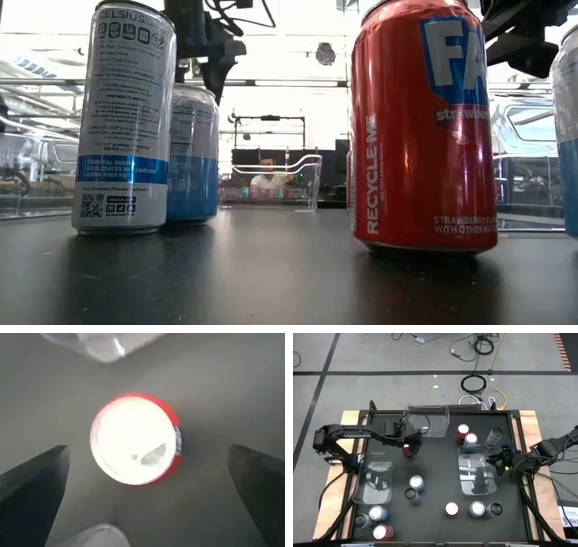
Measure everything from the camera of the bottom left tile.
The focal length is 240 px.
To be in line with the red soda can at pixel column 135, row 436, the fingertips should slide 0.5 cm left.
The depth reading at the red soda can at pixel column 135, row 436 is 15.2 cm.
